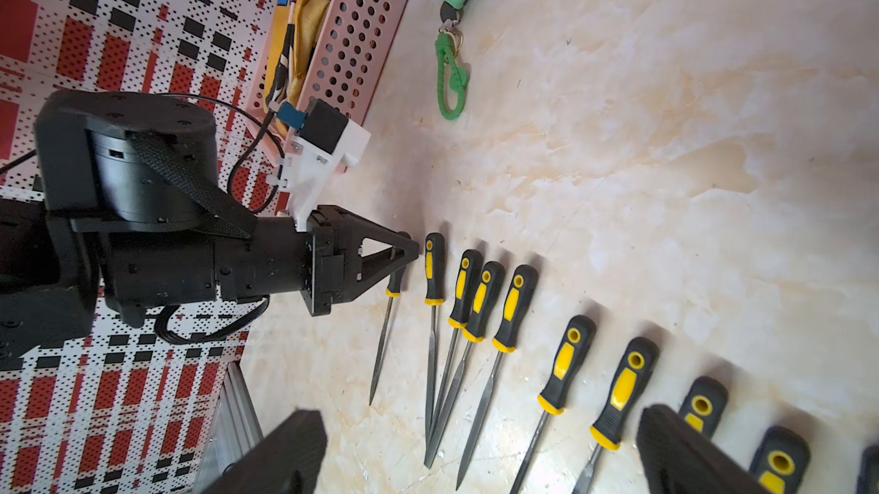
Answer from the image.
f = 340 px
what's the side-to-side gap from the fingers to the green clip @ 444,40
(A) 34 millimetres right (B) 34 millimetres left
B
Identify whether the end effector should move up or down in the wrist image to point at the green clip @ 444,40.
(A) up (B) down
A
how far in front of the tool tip is the green clip @ 444,40, along the approach
(A) 732 millimetres (B) 334 millimetres
B
